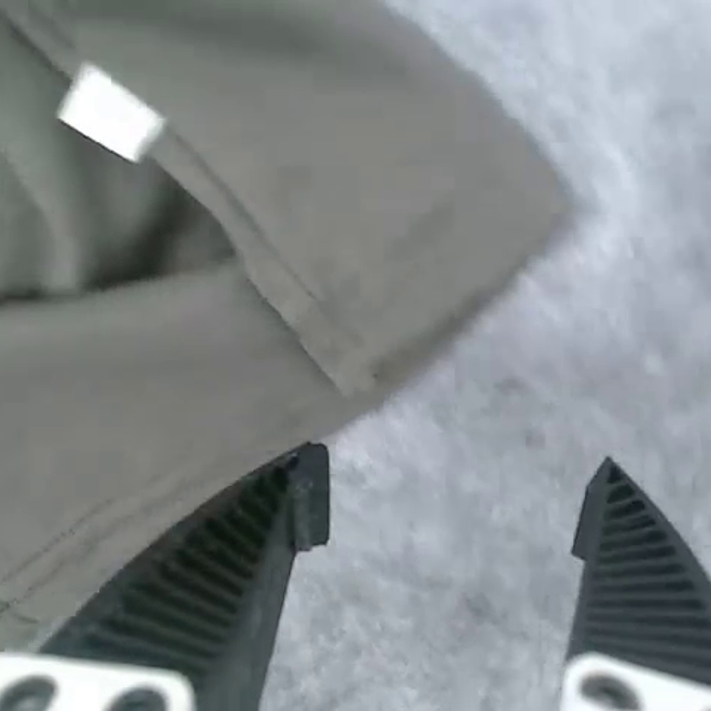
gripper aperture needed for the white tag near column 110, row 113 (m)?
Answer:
roughly 0.014 metres
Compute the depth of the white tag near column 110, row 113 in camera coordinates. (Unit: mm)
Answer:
roughly 143 millimetres
